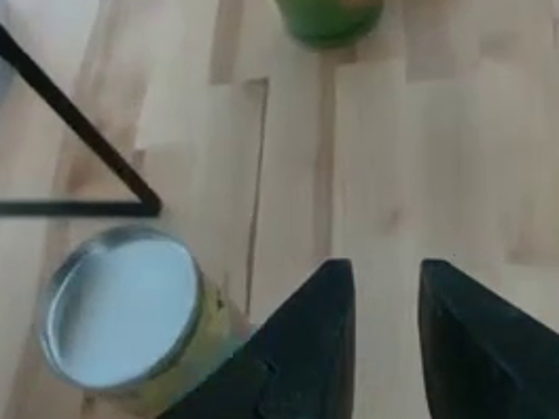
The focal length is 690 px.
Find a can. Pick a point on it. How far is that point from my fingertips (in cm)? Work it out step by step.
Where the fingertips would meet: pixel (387, 289), depth ~ 11.0 cm
Can: pixel (125, 318), depth ~ 26.4 cm
Forward = object depth - fingertip depth = 26.4 - 11.0 = 15.4 cm
Right of the fingertips ~ -8.6 cm
Down from the fingertips ~ 3.8 cm
Straight-line distance = sqrt(forward**2 + right**2 + down**2) = sqrt(15.4**2 + (-8.6)**2 + 3.8**2) = 18.0 cm
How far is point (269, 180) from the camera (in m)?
0.395
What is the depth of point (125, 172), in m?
0.373
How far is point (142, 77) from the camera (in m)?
0.468
